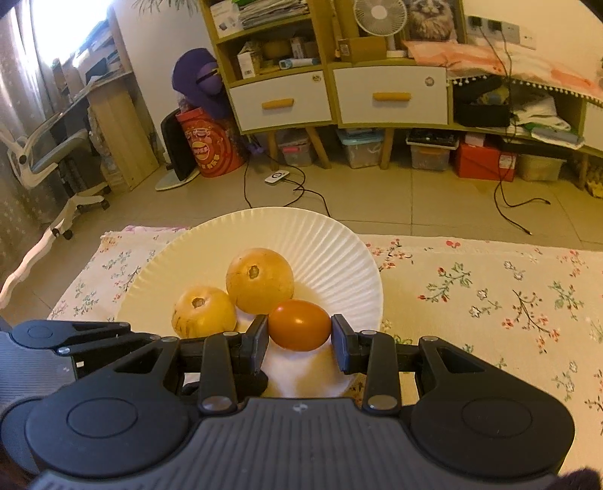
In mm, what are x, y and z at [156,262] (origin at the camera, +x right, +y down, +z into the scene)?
(-134, 6, 240)

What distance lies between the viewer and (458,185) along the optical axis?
0.821 metres

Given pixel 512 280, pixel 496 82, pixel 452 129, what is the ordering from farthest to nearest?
pixel 452 129 → pixel 496 82 → pixel 512 280

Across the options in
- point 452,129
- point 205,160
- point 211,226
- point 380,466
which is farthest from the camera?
point 205,160

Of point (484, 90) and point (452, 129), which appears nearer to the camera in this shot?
point (484, 90)

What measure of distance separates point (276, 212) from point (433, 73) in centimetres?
76.3

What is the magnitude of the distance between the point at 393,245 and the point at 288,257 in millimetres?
96

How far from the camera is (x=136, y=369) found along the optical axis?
6.9 centimetres

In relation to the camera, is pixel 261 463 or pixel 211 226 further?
pixel 211 226

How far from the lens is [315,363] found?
158 millimetres

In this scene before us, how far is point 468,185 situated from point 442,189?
108mm

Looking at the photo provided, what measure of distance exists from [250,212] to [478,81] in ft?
2.708

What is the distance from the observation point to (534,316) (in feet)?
0.511

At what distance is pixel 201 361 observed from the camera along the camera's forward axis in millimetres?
88

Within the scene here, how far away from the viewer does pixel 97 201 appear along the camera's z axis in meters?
1.394

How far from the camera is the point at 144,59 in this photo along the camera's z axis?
1.093 meters

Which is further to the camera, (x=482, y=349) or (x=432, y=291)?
(x=432, y=291)

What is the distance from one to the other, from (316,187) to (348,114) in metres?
0.282

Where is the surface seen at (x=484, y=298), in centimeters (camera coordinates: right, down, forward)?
(14.5, 3.3, 18.2)

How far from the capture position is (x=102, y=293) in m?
0.281

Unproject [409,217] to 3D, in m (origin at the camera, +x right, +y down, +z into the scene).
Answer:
(0.319, -0.111, 0.760)

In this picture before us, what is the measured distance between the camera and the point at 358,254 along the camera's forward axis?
19.8cm

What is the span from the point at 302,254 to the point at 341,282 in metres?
0.049
